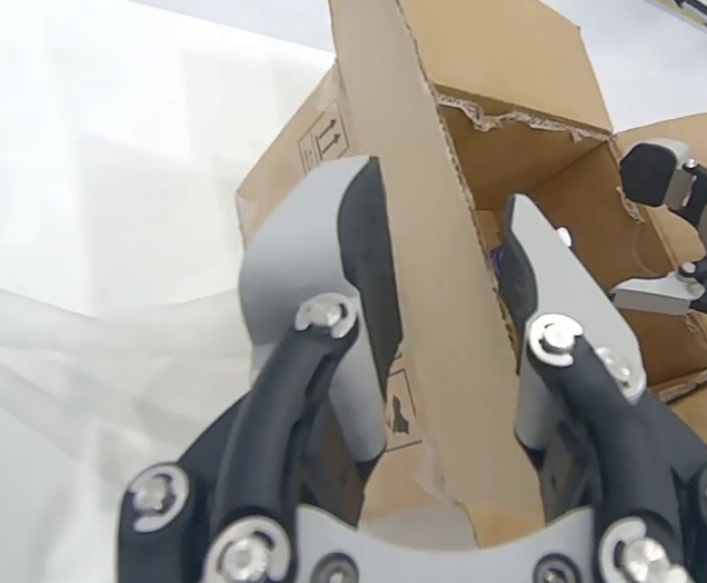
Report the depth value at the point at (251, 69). ~46.7 cm
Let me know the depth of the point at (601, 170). ~45.0 cm
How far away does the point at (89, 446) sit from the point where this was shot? ~32.2 cm
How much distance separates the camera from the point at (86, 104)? ~38.3 cm
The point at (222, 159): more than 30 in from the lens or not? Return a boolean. false
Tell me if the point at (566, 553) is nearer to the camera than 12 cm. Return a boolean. true
